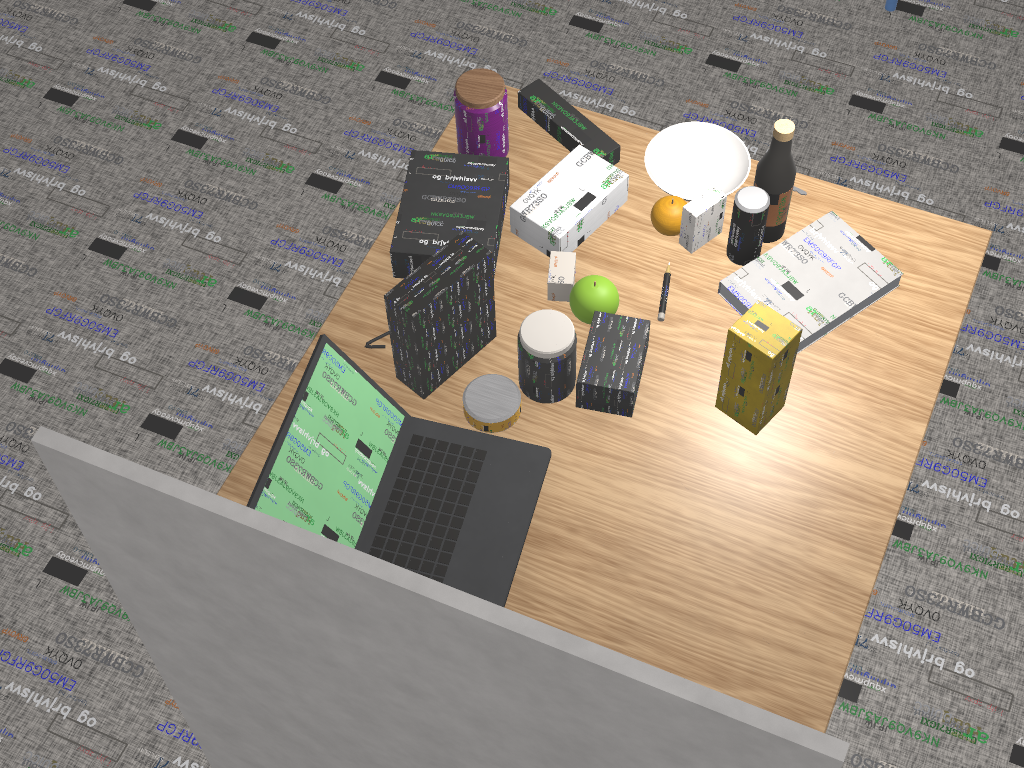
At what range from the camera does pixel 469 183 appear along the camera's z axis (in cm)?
233.2

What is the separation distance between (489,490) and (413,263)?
40.5 cm

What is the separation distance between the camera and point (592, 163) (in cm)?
235.3

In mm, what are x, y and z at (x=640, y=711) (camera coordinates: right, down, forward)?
(131, 333, 1507)

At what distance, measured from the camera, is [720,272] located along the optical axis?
2.305 m

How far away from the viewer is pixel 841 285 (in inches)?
88.51

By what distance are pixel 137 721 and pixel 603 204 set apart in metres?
1.296

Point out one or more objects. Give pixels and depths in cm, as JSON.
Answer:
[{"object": "box", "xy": [565, 121], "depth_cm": 243.7}]

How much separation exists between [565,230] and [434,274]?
0.996ft

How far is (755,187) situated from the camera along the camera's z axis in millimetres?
2224

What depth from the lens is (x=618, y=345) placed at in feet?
7.055

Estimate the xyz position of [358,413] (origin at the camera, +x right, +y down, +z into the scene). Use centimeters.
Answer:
(-21.4, 4.1, 207.0)

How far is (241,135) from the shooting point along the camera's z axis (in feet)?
11.644

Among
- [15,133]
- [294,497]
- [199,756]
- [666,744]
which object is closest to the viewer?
[666,744]

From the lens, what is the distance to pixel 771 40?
145.32 inches

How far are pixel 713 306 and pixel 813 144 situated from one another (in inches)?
53.72

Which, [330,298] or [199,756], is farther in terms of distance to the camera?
[330,298]

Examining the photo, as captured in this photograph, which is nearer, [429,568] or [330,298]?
[429,568]
